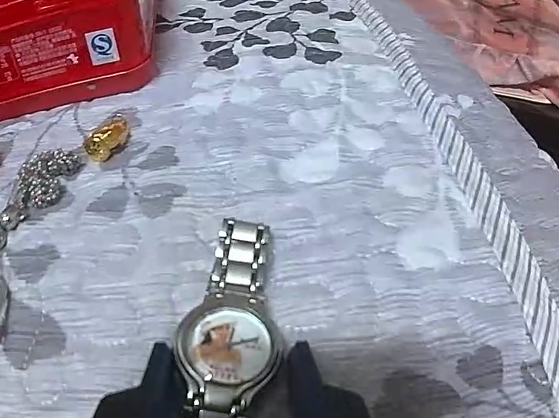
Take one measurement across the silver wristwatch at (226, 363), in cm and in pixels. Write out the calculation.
Real size ≈ 2.9 cm
Edge pixels: (174, 346), (270, 379)
Apparent size = √((270 − 174)² + (379 − 346)²) = 102 px
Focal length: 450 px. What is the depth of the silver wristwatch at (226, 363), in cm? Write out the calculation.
Distance from the camera = focal length × real size / apparent size = 450 × 2.9 / 102 = 12.8 cm
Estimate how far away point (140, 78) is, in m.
0.23
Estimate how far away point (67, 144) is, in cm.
20.7
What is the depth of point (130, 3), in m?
0.20
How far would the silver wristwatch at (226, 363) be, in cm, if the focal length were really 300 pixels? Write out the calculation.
Distance from the camera = focal length × real size / apparent size = 300 × 2.9 / 102 = 8.5 cm
